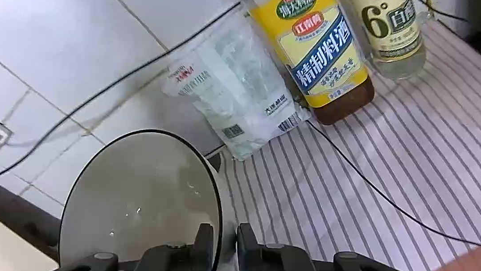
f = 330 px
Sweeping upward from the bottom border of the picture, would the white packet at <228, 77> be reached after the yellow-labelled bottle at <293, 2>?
No
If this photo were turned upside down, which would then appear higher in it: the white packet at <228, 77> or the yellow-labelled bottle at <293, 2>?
The white packet
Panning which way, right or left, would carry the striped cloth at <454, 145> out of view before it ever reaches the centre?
Left
